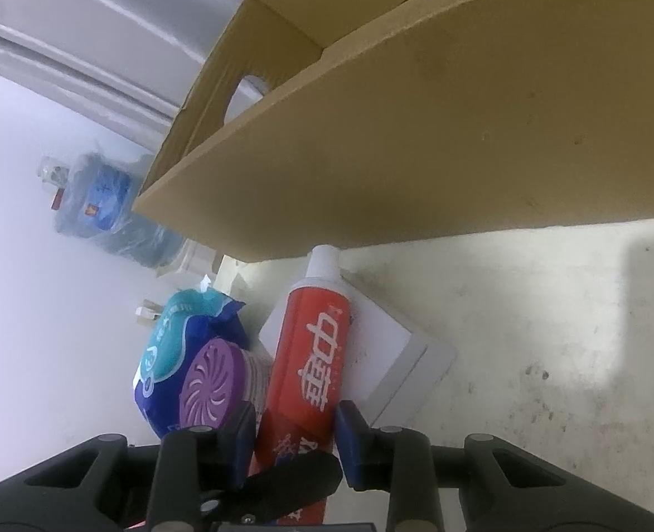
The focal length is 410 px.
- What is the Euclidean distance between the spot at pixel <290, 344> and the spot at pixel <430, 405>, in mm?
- 95 millimetres
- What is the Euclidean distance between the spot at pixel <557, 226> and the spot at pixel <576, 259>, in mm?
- 21 millimetres
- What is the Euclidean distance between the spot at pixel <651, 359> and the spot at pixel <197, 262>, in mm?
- 1214 millimetres
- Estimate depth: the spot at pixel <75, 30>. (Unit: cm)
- 53.0 centimetres
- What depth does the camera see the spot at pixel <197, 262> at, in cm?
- 122.9 centimetres
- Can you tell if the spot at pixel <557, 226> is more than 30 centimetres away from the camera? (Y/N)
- N
